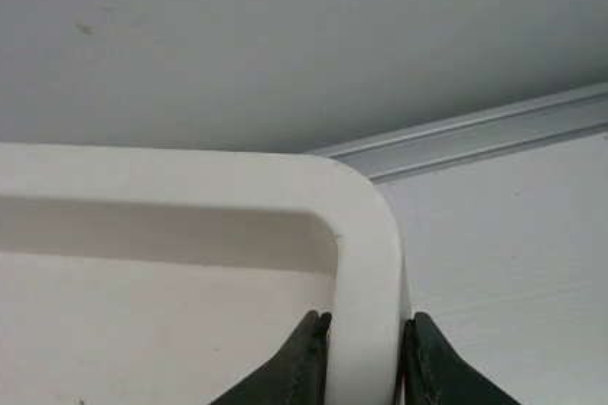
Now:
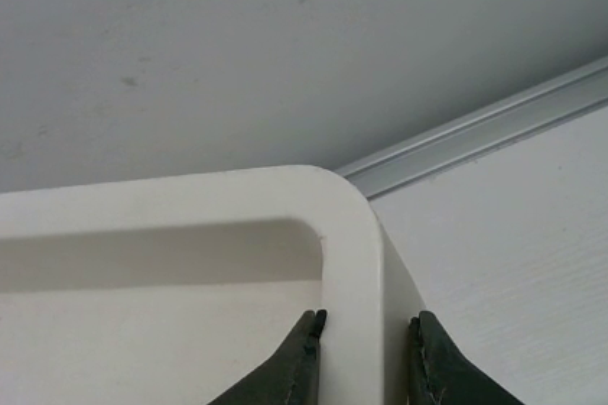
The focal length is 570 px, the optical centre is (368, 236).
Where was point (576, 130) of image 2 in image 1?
[539, 159]
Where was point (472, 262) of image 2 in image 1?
[418, 275]
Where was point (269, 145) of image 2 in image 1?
[227, 119]
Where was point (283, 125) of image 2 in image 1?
[246, 101]
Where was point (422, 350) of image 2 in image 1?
on the gripper
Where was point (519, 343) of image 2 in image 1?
hidden
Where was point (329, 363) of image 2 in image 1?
moved
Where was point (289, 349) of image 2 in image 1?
on the gripper
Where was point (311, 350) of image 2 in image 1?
on the gripper
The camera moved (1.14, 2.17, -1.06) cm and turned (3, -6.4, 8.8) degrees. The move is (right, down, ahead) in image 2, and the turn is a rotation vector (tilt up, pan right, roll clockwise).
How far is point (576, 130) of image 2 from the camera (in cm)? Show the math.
Match in image 1: (539, 159)
Lens distortion: small
With the camera's turn undone = (539, 159) rotated by (-3, 6.4, -8.8) degrees = (597, 156)
Shift in y = 156 - 130 = 26 px
Pixels from centre = 156 - 236 = -80 px
Depth = (focal length × move down - pixels from centre × move ahead) / shift = (570 × 2.17 - (-80) × (-1.06)) / 26 = (1236.9 - 84.8) / 26 = 1152.1 / 26 = 44.3 cm
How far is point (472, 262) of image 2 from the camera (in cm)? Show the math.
Match in image 1: (418, 275)
Lens distortion: small
With the camera's turn undone = (418, 275) rotated by (-3, 6.4, -8.8) degrees = (491, 293)
Shift in y = 293 - 262 = 31 px
Pixels from centre = 293 - 236 = 57 px
Depth = (focal length × move down - pixels from centre × move ahead) / shift = (570 × 2.17 - 57 × (-1.06)) / 31 = (1236.9 - (-60.42)) / 31 = 1297.32 / 31 = 41.8 cm
